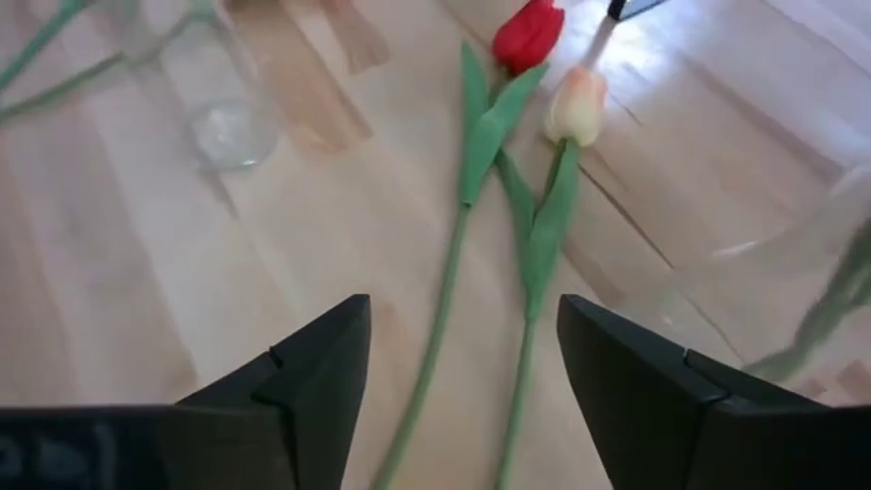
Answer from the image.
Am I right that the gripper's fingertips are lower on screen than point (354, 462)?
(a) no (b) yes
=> a
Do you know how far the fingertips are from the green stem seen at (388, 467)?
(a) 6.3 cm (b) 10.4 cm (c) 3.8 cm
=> b
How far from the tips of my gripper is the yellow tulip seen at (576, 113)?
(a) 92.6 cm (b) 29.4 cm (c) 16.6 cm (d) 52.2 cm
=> c
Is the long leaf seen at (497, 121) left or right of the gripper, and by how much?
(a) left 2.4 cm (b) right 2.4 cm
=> b
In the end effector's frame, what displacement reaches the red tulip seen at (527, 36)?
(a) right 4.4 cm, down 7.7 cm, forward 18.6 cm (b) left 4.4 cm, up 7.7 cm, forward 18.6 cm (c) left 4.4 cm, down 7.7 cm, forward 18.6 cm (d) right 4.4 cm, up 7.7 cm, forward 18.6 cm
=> d
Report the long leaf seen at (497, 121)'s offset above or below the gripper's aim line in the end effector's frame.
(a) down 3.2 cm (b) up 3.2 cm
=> b
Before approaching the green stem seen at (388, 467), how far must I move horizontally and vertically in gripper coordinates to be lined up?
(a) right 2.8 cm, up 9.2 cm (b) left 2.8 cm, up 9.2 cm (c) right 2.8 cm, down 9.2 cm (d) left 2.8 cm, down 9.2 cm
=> d
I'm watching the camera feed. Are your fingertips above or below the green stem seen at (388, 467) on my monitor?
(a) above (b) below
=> a
